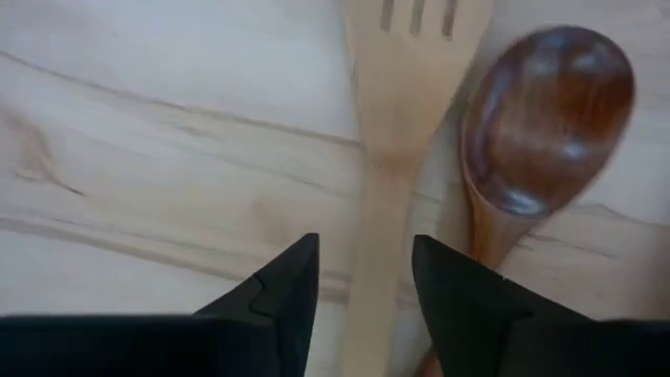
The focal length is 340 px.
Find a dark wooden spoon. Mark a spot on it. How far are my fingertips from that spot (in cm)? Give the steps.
Where the fingertips would meet: pixel (368, 247), depth ≈ 10.9 cm
Dark wooden spoon: pixel (544, 115), depth ≈ 12.2 cm
Forward = object depth − fingertip depth = 12.2 − 10.9 = 1.3 cm
Right of the fingertips ≈ 6.5 cm
Down from the fingertips ≈ -4.5 cm
Distance = √(forward² + right² + down²) = √(1.3² + 6.5² + (-4.5)²) = 8.0 cm
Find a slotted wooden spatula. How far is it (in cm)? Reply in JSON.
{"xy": [403, 94], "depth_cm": 14.2}
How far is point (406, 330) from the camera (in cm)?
15.4
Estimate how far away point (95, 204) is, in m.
0.158
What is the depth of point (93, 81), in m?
0.152
